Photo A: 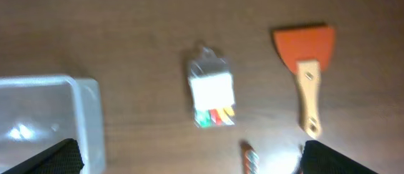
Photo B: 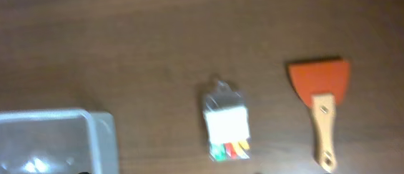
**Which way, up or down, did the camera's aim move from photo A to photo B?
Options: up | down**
up

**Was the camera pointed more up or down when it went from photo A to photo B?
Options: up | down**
up

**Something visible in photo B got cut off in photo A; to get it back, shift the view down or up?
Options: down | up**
up

